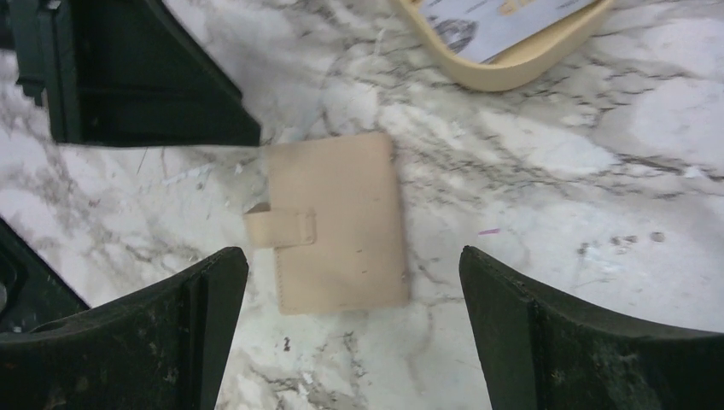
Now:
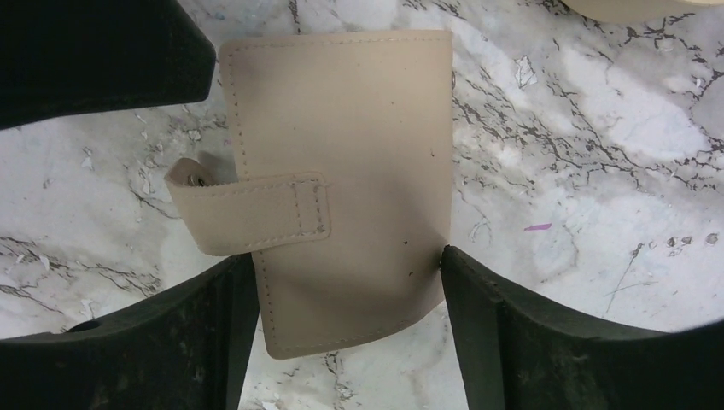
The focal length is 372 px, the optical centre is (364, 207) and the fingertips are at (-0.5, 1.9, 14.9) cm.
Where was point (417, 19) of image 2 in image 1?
[388, 110]
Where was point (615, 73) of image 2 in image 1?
[521, 120]
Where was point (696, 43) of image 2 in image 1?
[577, 93]
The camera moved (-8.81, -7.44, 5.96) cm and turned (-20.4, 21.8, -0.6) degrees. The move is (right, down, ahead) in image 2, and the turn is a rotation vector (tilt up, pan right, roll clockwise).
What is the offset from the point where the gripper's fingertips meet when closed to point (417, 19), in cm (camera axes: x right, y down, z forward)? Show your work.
In image 1: (388, 110)
Lens distortion: small
Without the rotation = (388, 110) rotated by (20.4, -21.8, 0.6) degrees = (233, -67)
Parallax in x = 233 - 417 = -184 px
Pixels from centre = 233 - 364 = -131 px
Depth = (focal length × move right - pixels from centre × move ahead) / parallax = (372 × (-8.81) - (-131) × 5.96) / (-184) = (-3277.32 - (-780.76)) / (-184) = -2496.56 / (-184) = 13.6 cm
Right of the camera = (x - centre x) × depth / focal length = (417 - 364) × 13.6 / 372 = 1.9 cm
Down from the camera = (y - centre y) × depth / focal length = (19 - 207) × 13.6 / 372 = -6.9 cm
From the fingertips = (right, down, depth) - fingertips = (1.9, -6.9, 13.6) - (-0.5, 1.9, 14.9) = (2.4, -8.8, -1.3) cm
Would closing now pinch that exact spot? no
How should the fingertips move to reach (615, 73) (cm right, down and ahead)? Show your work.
In image 1: (521, 120)
Lens distortion: small
Without the rotation = (521, 120) rotated by (20.4, -21.8, 0.6) degrees = (383, -24)
Parallax in x = 383 - 615 = -232 px
Pixels from centre = 383 - 364 = 19 px
Depth = (focal length × move right - pixels from centre × move ahead) / parallax = (372 × (-8.81) - 19 × 5.96) / (-232) = (-3277.32 - 113.24) / (-232) = -3390.56 / (-232) = 14.6 cm
Right of the camera ≈ 10.0 cm
Down from the camera ≈ -5.3 cm
From the fingertips = (right, down, depth) - fingertips = (10.0, -5.3, 14.6) - (-0.5, 1.9, 14.9) = (10.5, -7.2, -0.3) cm
Would closing now pinch that exact spot? no
